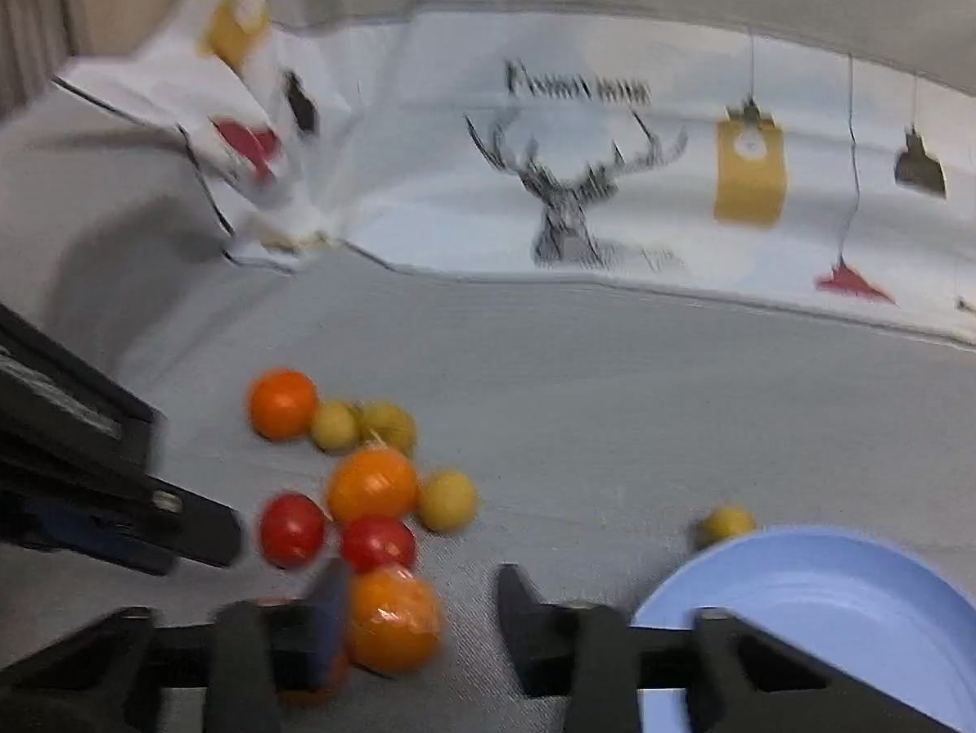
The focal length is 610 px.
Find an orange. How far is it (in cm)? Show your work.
Location: (393, 618)
Opposite edges: (395, 676), (396, 563)
Span in the image = √((396 - 395)² + (676 - 563)²) = 113 px
Actual span ≈ 4.2 cm
Depth = focal length · actual span / span in the image = 610 · 4.2 / 113 = 22.7 cm
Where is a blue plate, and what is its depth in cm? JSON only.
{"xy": [839, 588], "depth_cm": 21.7}
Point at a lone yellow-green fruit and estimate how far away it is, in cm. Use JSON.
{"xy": [725, 522], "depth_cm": 24.6}
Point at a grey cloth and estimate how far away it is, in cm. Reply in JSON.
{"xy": [594, 408], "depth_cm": 32.9}
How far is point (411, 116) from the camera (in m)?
0.500
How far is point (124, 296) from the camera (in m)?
0.356
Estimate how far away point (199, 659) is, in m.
0.085
